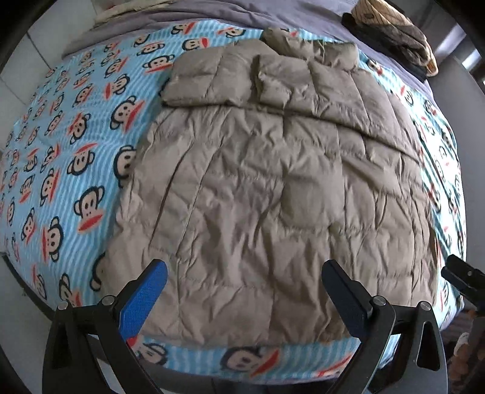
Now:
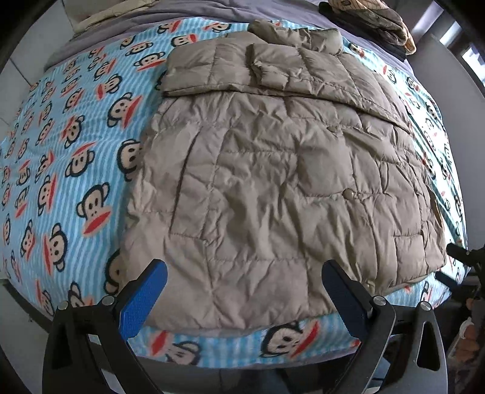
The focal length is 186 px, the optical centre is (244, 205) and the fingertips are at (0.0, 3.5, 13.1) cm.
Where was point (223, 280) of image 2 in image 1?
[190, 298]
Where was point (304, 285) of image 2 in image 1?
[267, 315]
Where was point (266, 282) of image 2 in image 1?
[230, 307]
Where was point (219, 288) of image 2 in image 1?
[185, 304]
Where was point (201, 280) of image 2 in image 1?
[170, 294]
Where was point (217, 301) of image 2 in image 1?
[182, 315]
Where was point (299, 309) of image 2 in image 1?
[258, 337]
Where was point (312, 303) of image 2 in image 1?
[272, 334]
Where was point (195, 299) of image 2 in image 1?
[162, 310]
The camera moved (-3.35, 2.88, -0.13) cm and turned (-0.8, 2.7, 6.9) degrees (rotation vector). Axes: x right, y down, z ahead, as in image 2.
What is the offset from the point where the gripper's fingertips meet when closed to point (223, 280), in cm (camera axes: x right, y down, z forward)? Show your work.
In image 1: (190, 298)
Lens distortion: too large to triangulate
Estimated depth: about 18.0 cm
Right of the camera: about -2.1 cm
Down from the camera: about 7.7 cm
Offset = (right, down, depth) - fingertips = (-2.1, 7.7, 18.0) - (0.0, 3.5, 13.1) = (-2.1, 4.2, 4.9) cm
Between the fingers? no
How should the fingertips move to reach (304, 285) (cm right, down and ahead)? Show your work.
In image 1: (267, 315)
Lens distortion: significant, but it mostly cancels in the depth
With the camera's turn undone = (267, 315) rotated by (0.8, -2.7, -6.9) degrees = (271, 308)
Parallax in x = 271 - 304 = -33 px
Pixels from centre = 271 - 244 = 27 px
Depth = (focal length * move right - pixels from centre * move ahead) / parallax = (186 * (-3.35) - 27 * (-0.13)) / (-33) = (-623.1 - (-3.51)) / (-33) = -619.59 / (-33) = 18.8 cm
Right of the camera: about 6.8 cm
Down from the camera: about 9.0 cm
Offset = (right, down, depth) - fingertips = (6.8, 9.0, 18.8) - (0.0, 3.5, 13.1) = (6.8, 5.5, 5.7) cm
Between the fingers? no
